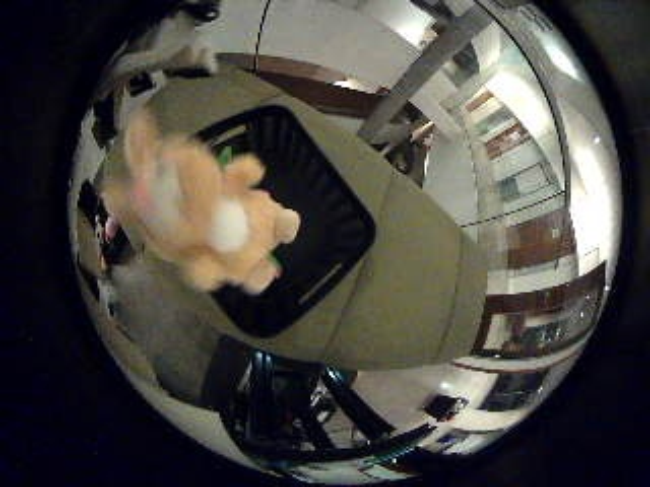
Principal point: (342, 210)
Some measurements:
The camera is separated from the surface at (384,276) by 443 millimeters.
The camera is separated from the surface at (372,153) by 580 millimeters.
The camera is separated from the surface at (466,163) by 3053 millimeters.
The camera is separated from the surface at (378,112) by 4195 millimeters.
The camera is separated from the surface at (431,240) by 587 millimeters.
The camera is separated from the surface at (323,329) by 325 millimeters.
